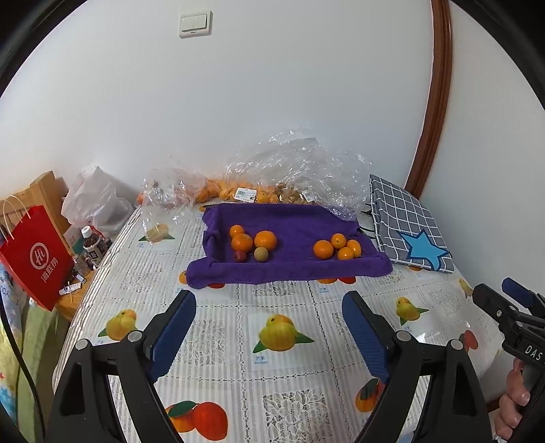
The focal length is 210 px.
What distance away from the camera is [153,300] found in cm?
29.5

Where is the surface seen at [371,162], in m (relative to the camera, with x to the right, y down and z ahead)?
(0.361, -0.260, 0.645)

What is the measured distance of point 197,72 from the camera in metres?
0.417

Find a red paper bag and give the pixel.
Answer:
(34, 256)

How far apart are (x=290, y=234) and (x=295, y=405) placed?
34.4 centimetres

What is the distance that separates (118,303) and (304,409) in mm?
327

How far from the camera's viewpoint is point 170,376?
204 mm

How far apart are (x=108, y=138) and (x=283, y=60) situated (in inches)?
23.44

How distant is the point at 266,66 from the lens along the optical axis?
43.1cm

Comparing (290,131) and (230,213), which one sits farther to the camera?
(290,131)

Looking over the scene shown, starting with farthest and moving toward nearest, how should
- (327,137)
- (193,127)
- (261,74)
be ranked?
(327,137) > (193,127) > (261,74)

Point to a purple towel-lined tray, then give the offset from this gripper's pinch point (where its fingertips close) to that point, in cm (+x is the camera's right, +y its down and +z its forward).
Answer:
(293, 269), offset (4.0, 2.2, 21.9)

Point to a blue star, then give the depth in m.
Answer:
(423, 247), 0.434 m

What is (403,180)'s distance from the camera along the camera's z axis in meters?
0.696

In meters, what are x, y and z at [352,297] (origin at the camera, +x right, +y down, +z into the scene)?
(0.043, 0.032, 0.099)

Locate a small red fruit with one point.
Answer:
(240, 256)

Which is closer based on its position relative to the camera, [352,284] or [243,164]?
[352,284]

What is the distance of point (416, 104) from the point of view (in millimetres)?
491

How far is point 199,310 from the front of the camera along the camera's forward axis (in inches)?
11.59

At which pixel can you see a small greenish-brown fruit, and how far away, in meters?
(261, 254), 0.379 meters

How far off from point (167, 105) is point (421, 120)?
2.814 feet

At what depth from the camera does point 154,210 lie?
0.435 meters
